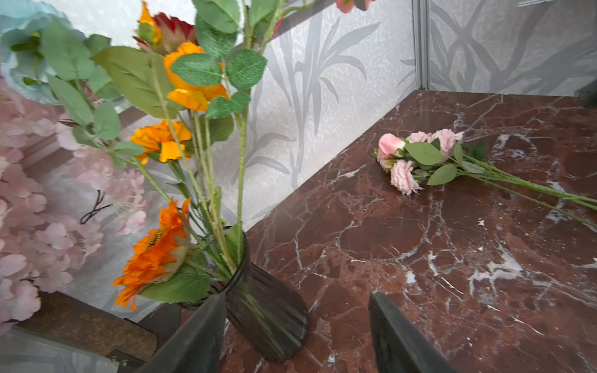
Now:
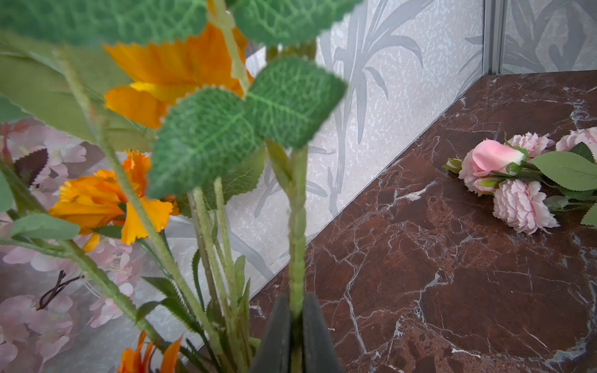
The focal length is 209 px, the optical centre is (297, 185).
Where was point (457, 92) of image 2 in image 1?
[396, 101]
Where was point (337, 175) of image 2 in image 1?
[298, 158]
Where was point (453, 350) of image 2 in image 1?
[352, 260]
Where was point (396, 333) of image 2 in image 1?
[322, 256]
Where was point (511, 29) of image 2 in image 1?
[433, 56]
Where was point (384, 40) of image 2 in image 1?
[334, 58]
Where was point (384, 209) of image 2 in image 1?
[329, 183]
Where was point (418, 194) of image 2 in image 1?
[353, 173]
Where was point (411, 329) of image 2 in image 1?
[331, 253]
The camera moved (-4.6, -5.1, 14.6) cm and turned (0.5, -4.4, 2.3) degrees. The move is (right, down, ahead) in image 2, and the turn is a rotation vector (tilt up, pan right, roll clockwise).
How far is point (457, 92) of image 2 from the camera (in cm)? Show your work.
Same point in image 1: (396, 101)
Lens distortion: small
With the camera's turn undone = (396, 101) rotated by (-0.5, 4.4, -2.3) degrees = (412, 95)
Disparity in x = 412 - 457 = -45 px
Pixels from centre = 412 - 297 = 115 px
Depth = (focal length * move right - pixels from centre * move ahead) / disparity = (209 * (-4.6) - 115 * 14.6) / (-45) = (-961.4 - 1679) / (-45) = -2640.4 / (-45) = 58.7 cm
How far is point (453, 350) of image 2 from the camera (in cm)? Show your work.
Same point in image 1: (352, 260)
Lens distortion: small, but non-square pixels can throw off triangulation
Depth: about 25.3 cm
